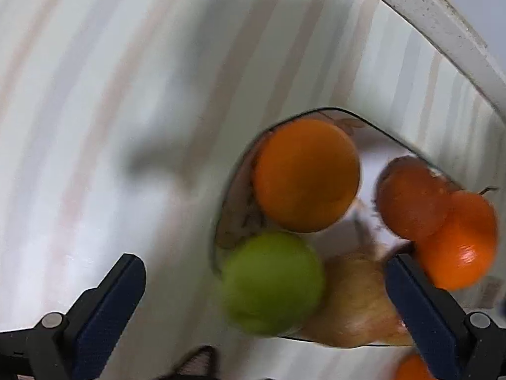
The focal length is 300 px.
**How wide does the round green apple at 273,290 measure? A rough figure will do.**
Approx. 2 inches

